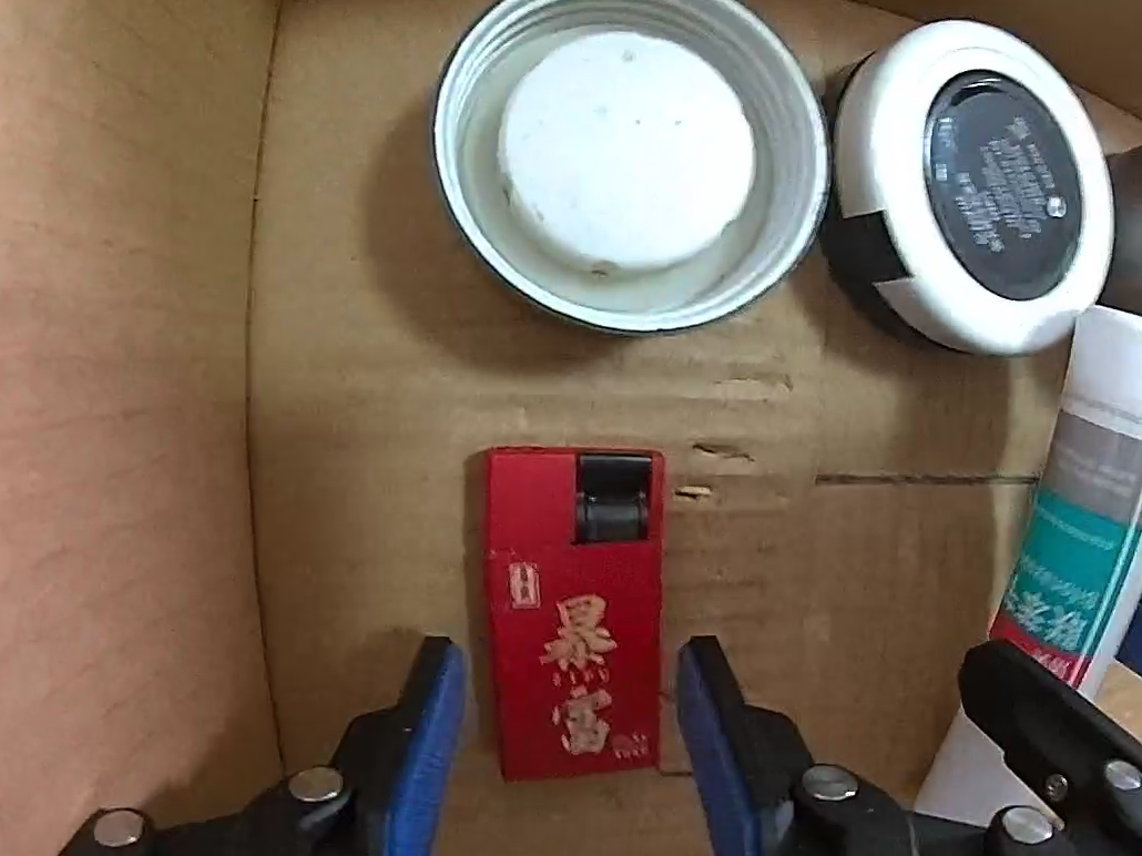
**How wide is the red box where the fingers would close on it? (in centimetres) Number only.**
3.3

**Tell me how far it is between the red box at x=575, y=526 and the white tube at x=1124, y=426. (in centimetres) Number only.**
11.7

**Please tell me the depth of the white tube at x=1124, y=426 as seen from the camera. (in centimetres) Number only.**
10.5

